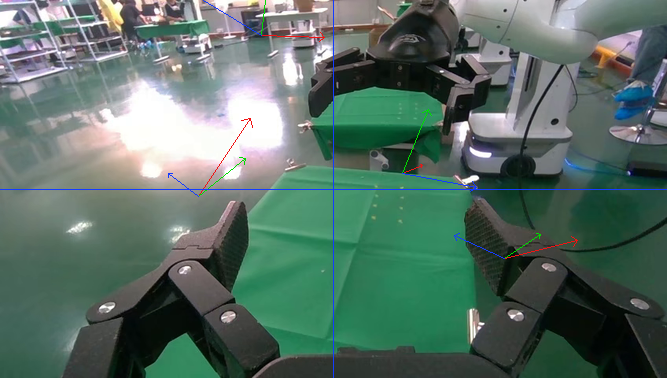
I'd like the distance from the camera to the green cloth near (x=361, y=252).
80.4 centimetres

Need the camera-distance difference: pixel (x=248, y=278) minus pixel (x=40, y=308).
-41.6 centimetres

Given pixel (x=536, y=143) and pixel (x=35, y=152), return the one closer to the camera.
Pixel (x=536, y=143)

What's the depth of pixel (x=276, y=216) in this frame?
91.5 centimetres

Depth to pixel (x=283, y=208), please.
94.7 centimetres

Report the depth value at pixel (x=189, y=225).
154.7 centimetres

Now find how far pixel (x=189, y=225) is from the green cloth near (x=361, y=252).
103.6 centimetres

